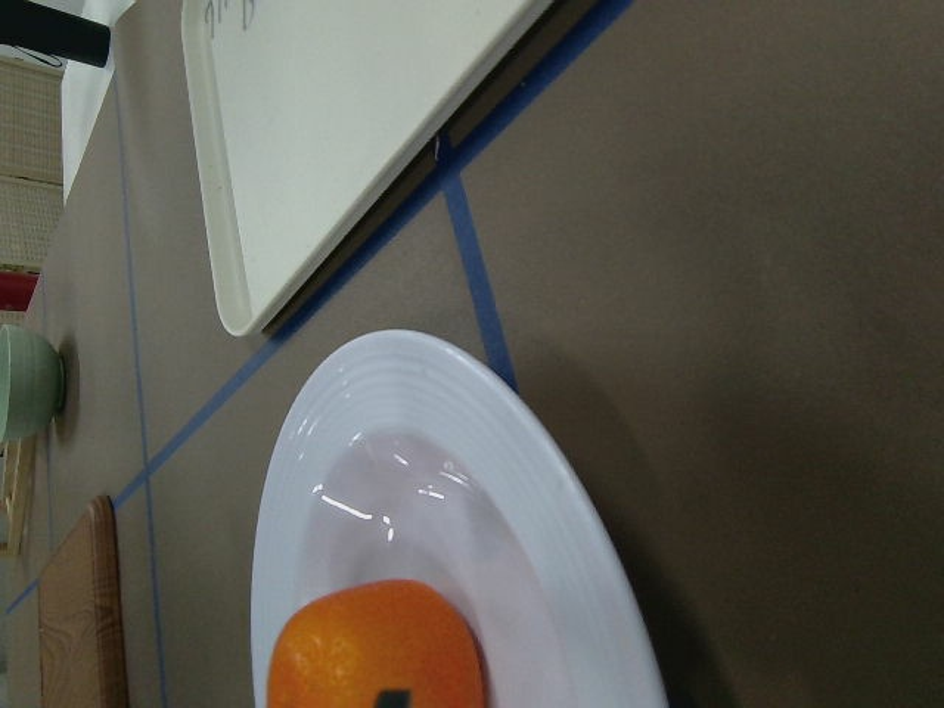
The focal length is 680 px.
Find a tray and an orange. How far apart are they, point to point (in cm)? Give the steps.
Tray: pixel (319, 96), depth ~ 32.5 cm
Orange: pixel (388, 634), depth ~ 19.0 cm
Offset in the image plane ~ 20.7 cm
Depth offset = 32.5 - 19.0 = 13.5 cm
Total distance = sqrt(offset in the image plane**2 + depth offset**2) = sqrt(20.7**2 + 13.5**2) = 24.7 cm
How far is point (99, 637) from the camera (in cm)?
56.3
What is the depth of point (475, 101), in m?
0.239
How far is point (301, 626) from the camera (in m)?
0.195
